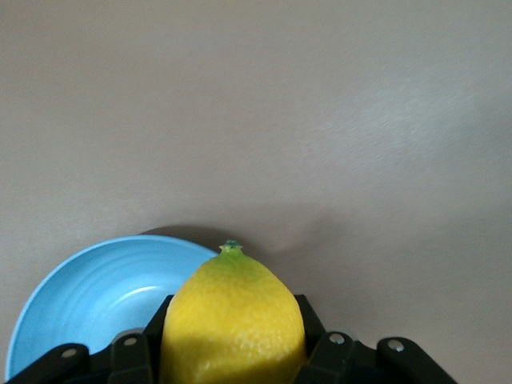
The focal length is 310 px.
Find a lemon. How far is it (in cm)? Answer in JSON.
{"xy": [234, 326], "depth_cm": 10.6}
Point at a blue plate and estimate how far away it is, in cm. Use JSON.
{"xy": [106, 292], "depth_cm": 21.7}
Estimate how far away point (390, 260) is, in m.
0.20
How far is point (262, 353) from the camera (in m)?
0.10
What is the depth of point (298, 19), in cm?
20.8
